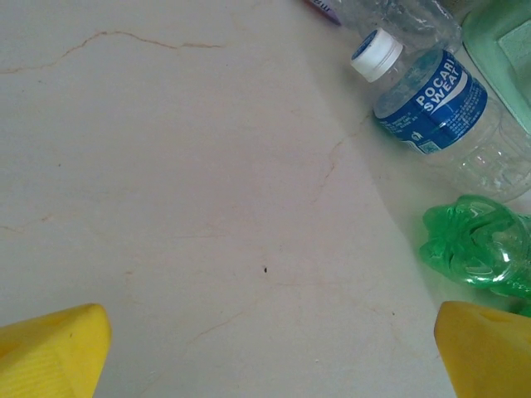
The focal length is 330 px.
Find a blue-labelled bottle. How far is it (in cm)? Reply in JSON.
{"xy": [432, 105], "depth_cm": 21.2}
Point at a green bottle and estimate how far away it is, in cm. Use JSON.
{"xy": [478, 245], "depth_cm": 19.9}
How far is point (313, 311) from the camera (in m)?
0.187
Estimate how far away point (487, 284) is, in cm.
20.7
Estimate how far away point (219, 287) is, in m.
0.167
